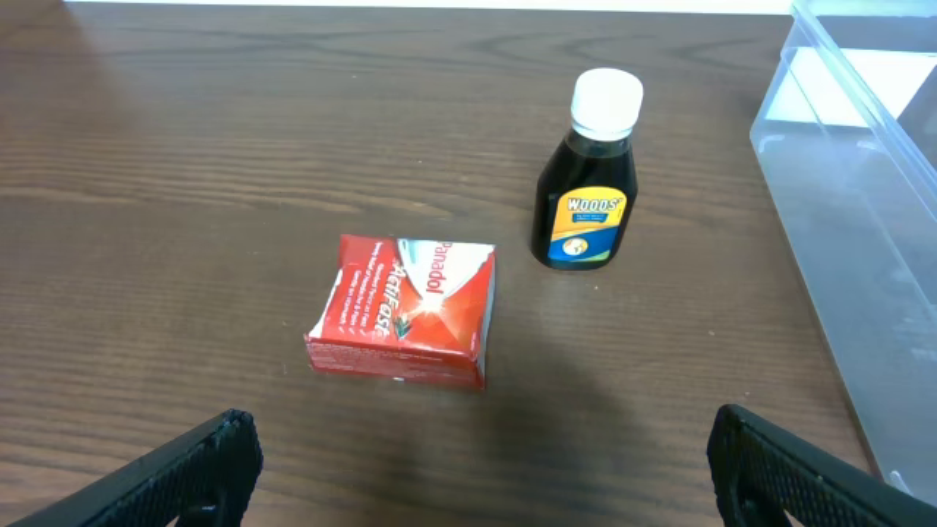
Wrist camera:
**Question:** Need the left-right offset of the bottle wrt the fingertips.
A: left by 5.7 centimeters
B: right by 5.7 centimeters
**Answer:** B

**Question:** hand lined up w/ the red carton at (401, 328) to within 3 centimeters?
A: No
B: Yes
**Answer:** A

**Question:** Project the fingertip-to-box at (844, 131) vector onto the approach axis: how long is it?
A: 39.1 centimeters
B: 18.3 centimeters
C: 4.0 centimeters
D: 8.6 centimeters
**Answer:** B

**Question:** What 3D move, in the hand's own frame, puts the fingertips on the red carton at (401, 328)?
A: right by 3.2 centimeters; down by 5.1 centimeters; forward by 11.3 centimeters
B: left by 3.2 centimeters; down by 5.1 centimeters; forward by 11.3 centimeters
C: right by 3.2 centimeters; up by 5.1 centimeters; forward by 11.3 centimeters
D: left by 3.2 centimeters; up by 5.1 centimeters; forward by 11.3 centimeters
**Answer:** B

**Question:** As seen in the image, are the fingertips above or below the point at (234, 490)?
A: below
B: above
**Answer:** B

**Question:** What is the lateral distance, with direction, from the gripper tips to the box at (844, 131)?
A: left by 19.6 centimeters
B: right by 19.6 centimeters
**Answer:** B

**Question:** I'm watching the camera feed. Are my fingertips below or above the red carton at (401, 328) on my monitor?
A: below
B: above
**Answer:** A

